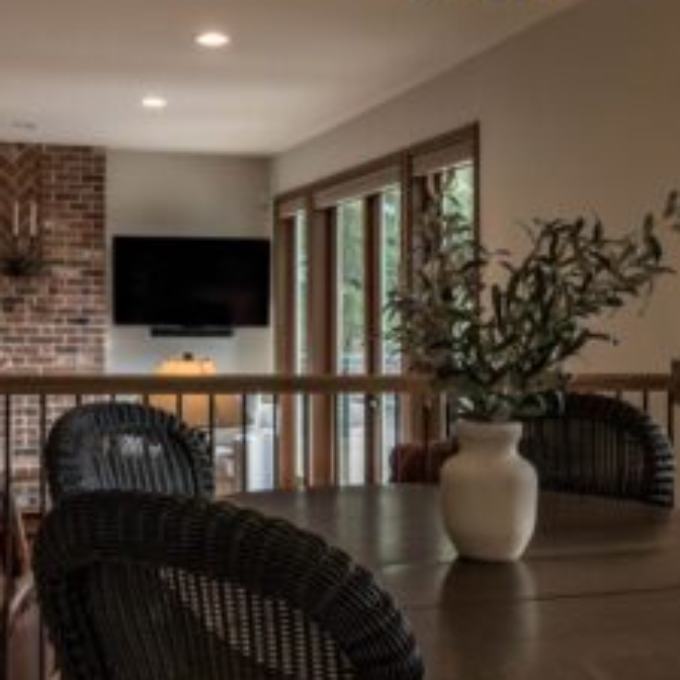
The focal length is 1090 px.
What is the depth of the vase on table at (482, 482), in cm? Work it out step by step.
Edge pixels: (489, 422), (489, 563)
Real size ≈ 21.0 cm
Size in the image = 563 - 422 = 141 px
Distance = focal length · real size / size in the image = 1090 · 21.0 / 141 = 162.3 cm
